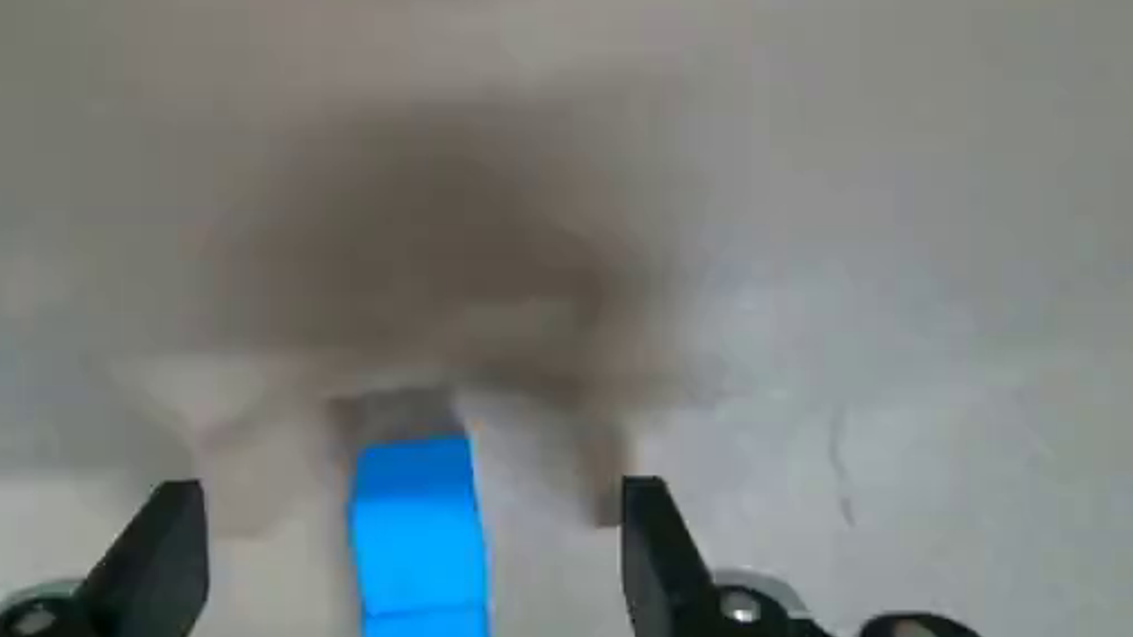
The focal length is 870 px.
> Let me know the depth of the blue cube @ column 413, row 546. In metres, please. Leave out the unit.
0.136
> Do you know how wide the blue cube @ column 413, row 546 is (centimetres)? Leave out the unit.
2.0
